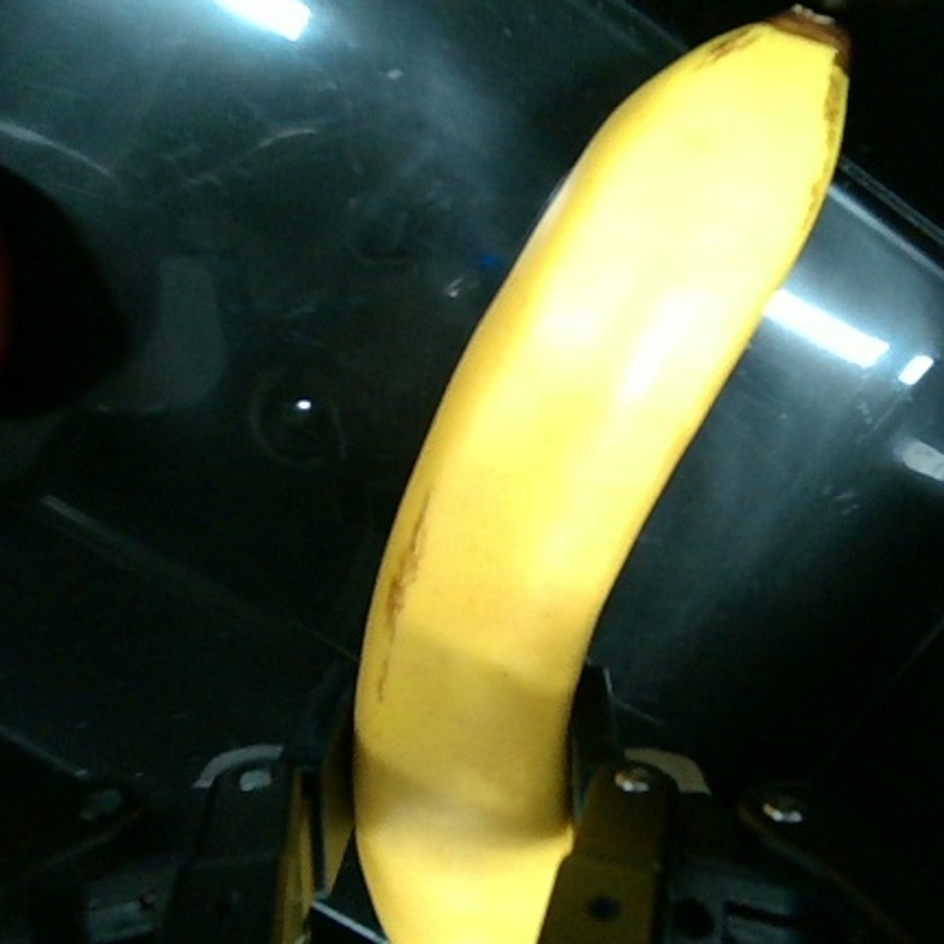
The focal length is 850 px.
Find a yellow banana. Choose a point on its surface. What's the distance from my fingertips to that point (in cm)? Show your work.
Where the fingertips would meet: pixel (465, 749), depth ≈ 16.4 cm
Yellow banana: pixel (615, 331), depth ≈ 11.3 cm
Forward = object depth − fingertip depth = 11.3 − 16.4 = -5.1 cm
Right of the fingertips ≈ 2.3 cm
Down from the fingertips ≈ -7.5 cm
Total distance = √(forward² + right² + down²) = √((-5.1)² + 2.3² + (-7.5)²) = 9.4 cm
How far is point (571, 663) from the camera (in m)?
0.127
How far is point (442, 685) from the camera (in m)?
0.126
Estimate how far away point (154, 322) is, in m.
0.182
